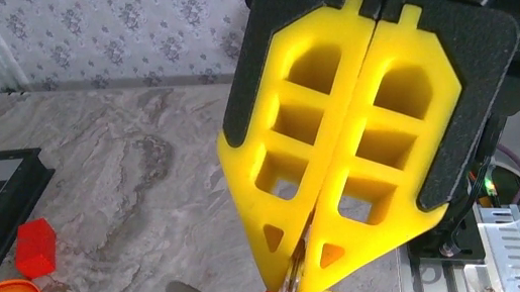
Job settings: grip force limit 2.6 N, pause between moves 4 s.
How long is the object at x=36, y=246 in reality, in mm?
68
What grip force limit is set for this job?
2.6 N
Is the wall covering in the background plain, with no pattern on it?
No, it has a floral pattern.
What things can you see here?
A yellow and black gripper, a red block, part of an orange object, a black-edged object, a grey marbled surface and a floral wall covering.
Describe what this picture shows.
A yellow and black gripper reaches over a grey marbled surface, with a red block and part of an orange object at the left and a wall with a floral pattern behind.
